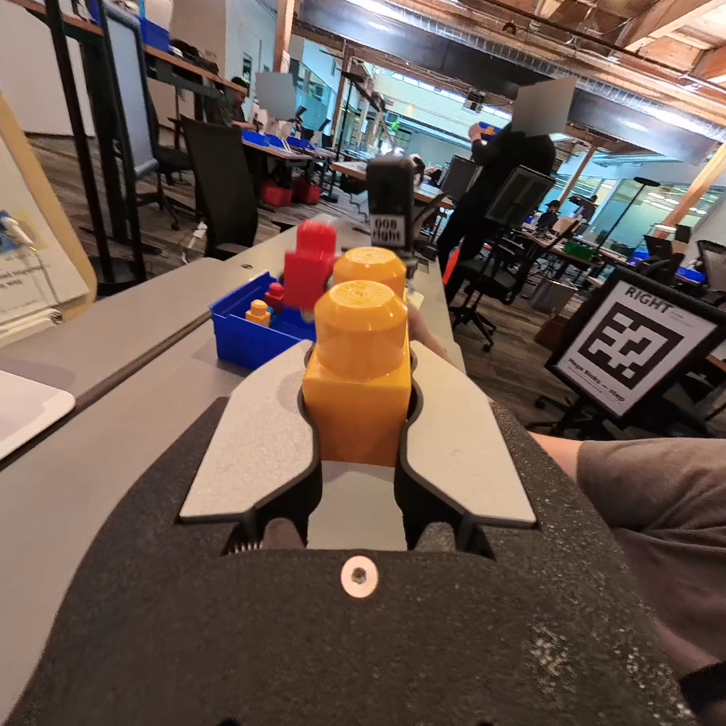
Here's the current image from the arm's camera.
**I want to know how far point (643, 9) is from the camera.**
12.5ft

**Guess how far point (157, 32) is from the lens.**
5.4ft

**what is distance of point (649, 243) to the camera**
7.8ft

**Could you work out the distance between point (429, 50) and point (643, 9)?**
8.8ft

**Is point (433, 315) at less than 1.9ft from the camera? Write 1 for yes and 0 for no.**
0

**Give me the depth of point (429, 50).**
15.4ft

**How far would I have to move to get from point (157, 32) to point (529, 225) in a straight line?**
16.7ft

